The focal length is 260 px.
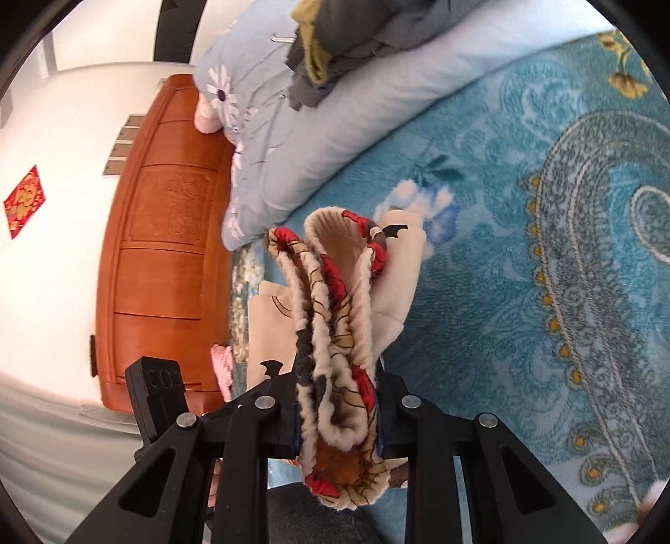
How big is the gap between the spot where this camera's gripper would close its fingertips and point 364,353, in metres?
0.04

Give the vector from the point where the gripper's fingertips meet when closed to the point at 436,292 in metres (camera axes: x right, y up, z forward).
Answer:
(0.077, 0.033, 0.057)

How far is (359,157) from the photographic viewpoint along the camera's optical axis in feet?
0.94

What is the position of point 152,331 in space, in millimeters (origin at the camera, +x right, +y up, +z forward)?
(-716, -172, 822)

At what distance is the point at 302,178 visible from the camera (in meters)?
0.34

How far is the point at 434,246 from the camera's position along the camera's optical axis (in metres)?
0.19

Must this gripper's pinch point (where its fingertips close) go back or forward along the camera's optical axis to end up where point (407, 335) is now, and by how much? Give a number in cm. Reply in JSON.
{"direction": "forward", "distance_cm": 7.9}

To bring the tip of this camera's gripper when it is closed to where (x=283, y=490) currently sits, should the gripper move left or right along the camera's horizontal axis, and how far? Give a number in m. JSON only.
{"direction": "left", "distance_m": 0.061}

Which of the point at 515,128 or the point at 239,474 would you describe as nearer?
the point at 239,474

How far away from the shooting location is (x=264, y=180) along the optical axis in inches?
17.57

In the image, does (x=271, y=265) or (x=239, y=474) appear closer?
(x=239, y=474)

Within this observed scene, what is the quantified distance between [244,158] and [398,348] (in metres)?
0.67

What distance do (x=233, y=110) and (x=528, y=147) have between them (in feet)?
2.93

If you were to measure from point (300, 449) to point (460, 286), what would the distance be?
0.15 metres

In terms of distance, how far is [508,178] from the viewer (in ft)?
0.43

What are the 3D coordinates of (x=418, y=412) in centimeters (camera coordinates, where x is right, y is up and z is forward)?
(2.7, -3.9, 7.1)

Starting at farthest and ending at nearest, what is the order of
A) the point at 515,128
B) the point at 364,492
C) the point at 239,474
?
the point at 515,128
the point at 364,492
the point at 239,474

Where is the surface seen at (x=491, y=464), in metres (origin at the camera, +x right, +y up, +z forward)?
(0.042, -0.047, 0.047)

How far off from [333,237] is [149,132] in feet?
4.50

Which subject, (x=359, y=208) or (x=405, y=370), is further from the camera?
(x=359, y=208)

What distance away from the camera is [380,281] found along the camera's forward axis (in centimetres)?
11.6

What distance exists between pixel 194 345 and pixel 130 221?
0.60 meters

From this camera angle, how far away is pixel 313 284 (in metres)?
0.10

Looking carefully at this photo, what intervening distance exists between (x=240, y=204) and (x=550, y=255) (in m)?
0.58

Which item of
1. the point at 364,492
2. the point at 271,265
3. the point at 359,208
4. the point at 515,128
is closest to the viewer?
the point at 364,492

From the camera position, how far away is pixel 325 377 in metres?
0.08

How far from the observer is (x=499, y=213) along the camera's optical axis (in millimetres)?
139
